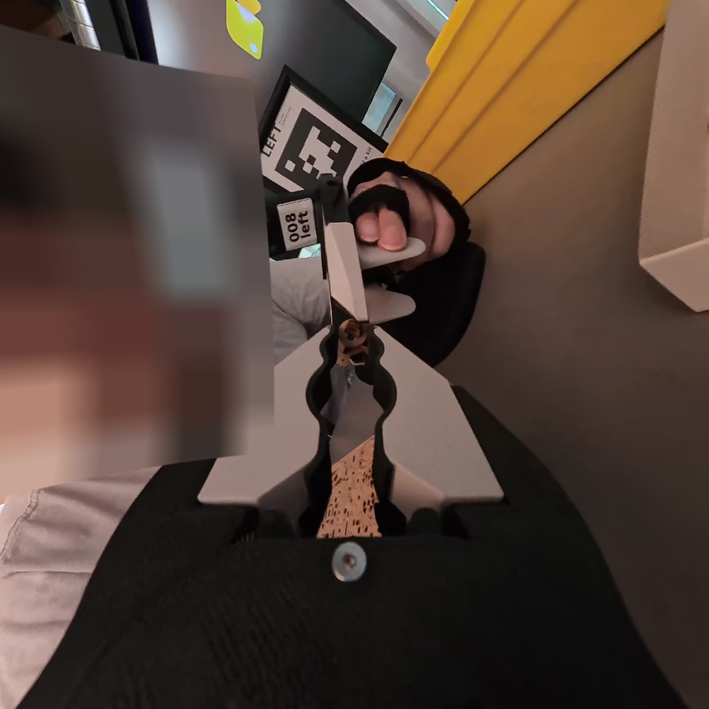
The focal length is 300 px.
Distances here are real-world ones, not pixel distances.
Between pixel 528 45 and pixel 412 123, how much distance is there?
0.09 metres

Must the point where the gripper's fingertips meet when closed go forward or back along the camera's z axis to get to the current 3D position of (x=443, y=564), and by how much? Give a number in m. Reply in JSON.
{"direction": "back", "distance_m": 0.103}

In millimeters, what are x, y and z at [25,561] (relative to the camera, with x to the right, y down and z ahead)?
(-273, 172, 247)

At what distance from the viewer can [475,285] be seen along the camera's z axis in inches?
8.85

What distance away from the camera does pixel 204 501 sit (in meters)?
0.06

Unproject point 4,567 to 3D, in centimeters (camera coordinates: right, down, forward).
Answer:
(-28.5, 17.4, 24.3)

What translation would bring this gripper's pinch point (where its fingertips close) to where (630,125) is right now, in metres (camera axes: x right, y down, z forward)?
(0.156, -0.115, 0.014)

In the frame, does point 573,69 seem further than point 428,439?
Yes

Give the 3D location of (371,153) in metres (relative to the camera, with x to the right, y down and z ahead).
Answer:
(0.043, -0.508, 0.752)

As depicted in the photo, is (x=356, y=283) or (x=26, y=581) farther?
(x=26, y=581)

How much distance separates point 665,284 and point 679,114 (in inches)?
3.23

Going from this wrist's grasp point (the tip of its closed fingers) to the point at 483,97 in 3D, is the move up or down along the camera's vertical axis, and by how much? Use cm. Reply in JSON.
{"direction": "up", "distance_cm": 18.6}

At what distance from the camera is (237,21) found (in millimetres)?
1076

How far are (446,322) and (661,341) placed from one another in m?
0.13

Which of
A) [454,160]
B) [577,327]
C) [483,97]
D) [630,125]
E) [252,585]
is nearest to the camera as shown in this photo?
[252,585]

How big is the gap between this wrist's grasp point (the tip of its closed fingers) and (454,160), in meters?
0.24

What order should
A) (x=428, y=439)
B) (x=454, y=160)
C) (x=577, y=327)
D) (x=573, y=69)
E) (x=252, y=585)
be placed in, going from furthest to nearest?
(x=454, y=160) → (x=573, y=69) → (x=577, y=327) → (x=428, y=439) → (x=252, y=585)

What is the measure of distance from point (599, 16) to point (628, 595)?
0.30 m

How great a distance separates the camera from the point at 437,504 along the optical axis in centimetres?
6.4

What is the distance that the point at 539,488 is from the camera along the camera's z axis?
6.5cm

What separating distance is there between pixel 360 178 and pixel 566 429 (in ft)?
0.72

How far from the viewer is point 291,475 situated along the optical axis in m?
0.07

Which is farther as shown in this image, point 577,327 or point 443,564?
point 577,327

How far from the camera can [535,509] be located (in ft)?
0.20

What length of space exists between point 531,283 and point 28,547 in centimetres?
44.0

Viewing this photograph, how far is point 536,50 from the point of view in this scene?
0.20m

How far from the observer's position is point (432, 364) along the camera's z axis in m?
0.23
